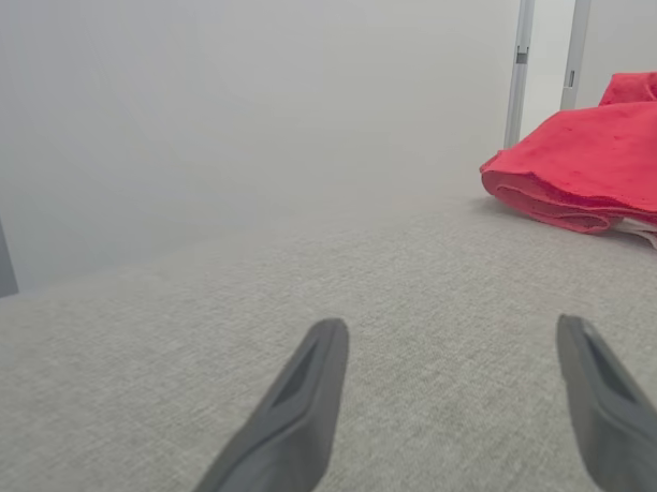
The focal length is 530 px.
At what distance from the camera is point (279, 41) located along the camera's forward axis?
634 millimetres

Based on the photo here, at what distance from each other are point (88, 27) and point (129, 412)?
0.450m

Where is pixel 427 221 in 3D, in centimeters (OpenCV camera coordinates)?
(6.4, -1.6, 34.5)

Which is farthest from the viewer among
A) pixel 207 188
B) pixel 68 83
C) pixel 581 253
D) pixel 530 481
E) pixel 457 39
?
pixel 457 39

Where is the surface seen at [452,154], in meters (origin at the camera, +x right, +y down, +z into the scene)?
(0.210, -0.157, 0.900)

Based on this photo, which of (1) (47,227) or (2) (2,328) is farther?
(1) (47,227)

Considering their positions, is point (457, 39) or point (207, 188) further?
point (457, 39)

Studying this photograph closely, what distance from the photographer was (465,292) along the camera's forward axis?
0.235 metres

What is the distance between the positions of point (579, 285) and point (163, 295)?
19.0cm

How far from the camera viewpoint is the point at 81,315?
232 millimetres

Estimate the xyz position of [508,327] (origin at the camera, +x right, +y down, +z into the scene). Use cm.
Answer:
(7.0, 3.3, 20.2)

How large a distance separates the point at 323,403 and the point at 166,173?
0.554 metres

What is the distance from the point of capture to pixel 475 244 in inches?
11.82

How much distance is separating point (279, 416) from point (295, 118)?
62.8 centimetres

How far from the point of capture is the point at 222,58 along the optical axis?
602 mm

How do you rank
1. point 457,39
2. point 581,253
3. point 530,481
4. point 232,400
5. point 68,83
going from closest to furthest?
point 530,481
point 232,400
point 581,253
point 68,83
point 457,39

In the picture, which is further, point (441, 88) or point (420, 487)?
point (441, 88)

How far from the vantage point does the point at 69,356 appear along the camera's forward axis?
0.201m

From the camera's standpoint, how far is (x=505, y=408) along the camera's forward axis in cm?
15.4

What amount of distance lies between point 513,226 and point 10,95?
42.5cm

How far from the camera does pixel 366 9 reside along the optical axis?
0.693m

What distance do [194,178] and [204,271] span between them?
0.380 metres

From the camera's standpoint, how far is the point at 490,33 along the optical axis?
33.66 inches
